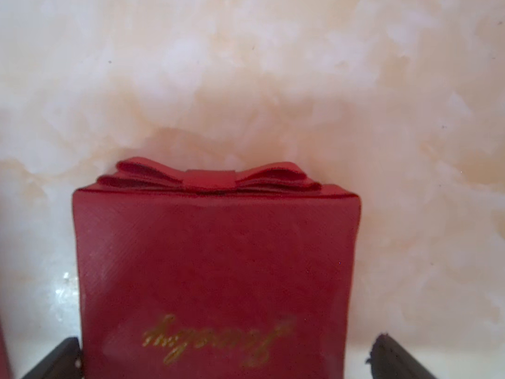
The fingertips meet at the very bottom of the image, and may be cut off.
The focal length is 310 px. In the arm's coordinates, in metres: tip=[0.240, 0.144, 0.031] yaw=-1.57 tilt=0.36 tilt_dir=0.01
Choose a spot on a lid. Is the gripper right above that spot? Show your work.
Lid: pixel (213, 276)
Where the gripper would land: (225, 357)
Gap right in the image: about -0.004 m
Gap up in the image: about 0.025 m
Image right, in the arm's axes = (cos(yaw), sin(yaw)) = (cos(-1.57), sin(-1.57)) = (0.001, -1.000)
Image up, in the arm's axes = (-sin(yaw), cos(yaw)) = (1.000, 0.001)
Move = gap right * image right + gap up * image up = -0.004 * (0.001, -1.000) + 0.025 * (1.000, 0.001) = (0.025, 0.004) m
New position = tip + move = (0.240, 0.144) + (0.025, 0.004) = (0.265, 0.148) m
Length of the move = sqrt(0.025^2 + 0.004^2) = 0.025 m
Lined up (within 0.02 m)? 0.025 >= 0.02, so no
